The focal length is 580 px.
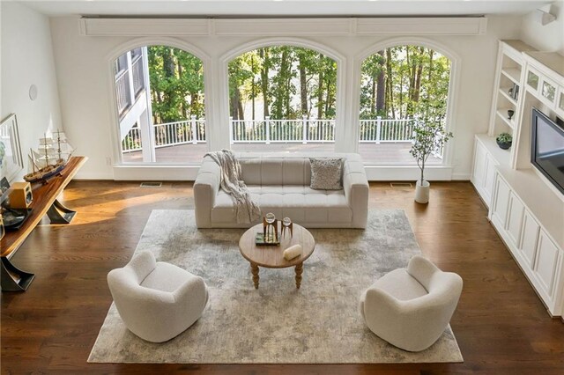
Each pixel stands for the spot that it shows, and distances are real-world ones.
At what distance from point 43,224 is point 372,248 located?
406 cm

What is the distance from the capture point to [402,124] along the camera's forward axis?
29.2 ft

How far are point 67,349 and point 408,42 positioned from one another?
579cm

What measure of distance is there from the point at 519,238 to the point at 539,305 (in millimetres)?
908

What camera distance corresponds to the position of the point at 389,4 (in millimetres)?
7199

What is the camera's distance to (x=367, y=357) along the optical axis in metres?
4.89

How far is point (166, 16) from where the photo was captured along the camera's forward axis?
7895 millimetres

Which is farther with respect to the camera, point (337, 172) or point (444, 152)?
point (444, 152)

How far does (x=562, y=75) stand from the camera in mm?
5652

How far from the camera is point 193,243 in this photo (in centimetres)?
680

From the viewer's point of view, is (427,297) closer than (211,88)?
Yes

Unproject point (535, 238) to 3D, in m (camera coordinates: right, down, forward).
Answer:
(2.53, 0.51, 5.85)

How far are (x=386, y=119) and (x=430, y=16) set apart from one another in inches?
64.4

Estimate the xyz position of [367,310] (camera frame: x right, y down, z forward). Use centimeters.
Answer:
(74, 106, 504)

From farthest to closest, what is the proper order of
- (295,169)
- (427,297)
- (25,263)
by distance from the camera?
(295,169) → (25,263) → (427,297)

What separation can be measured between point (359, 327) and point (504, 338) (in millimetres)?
1272

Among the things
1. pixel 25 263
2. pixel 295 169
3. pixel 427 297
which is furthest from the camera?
pixel 295 169

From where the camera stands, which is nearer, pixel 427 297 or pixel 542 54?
pixel 427 297

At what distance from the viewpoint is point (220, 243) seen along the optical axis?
267 inches

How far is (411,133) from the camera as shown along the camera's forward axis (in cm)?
894

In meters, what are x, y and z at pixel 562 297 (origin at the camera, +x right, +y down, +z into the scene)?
(2.55, 1.00, 5.30)

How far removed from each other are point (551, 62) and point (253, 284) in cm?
391

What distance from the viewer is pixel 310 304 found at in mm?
5617
